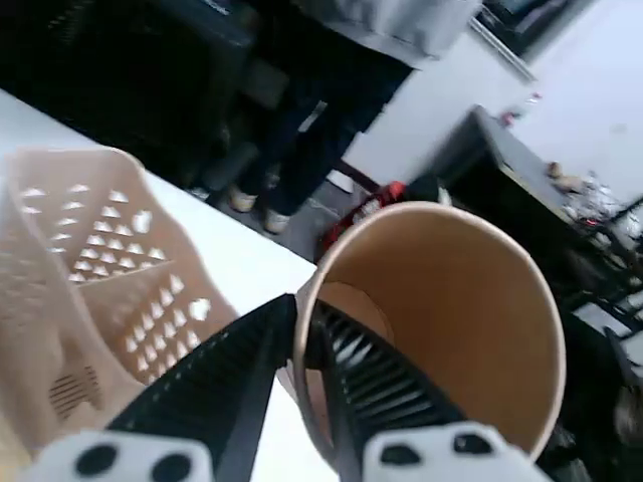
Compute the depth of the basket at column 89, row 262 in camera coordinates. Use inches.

13 in.

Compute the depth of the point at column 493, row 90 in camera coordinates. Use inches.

82 in.

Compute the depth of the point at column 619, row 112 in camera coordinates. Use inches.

84 in.

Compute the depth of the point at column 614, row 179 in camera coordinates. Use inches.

91 in.

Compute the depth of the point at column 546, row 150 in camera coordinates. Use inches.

89 in.

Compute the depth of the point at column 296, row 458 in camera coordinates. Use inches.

15 in.

